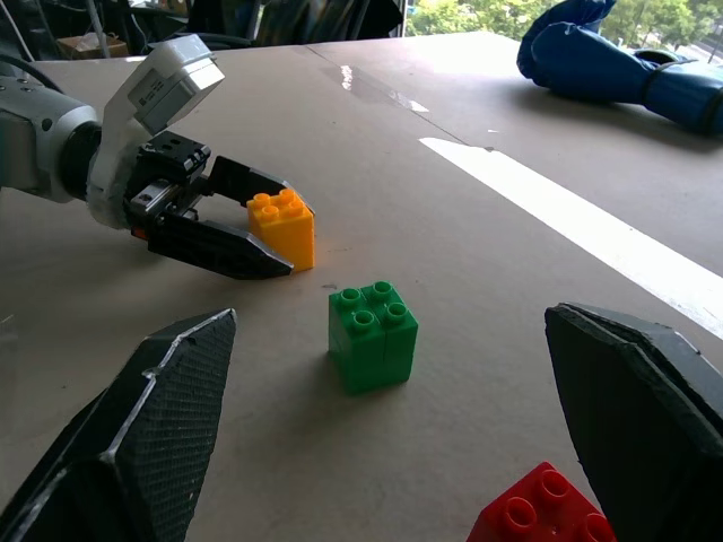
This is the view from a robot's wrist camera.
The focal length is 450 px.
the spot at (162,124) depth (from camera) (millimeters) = 235
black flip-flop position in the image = No black flip-flop visible.
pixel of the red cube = (540,513)
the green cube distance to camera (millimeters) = 186
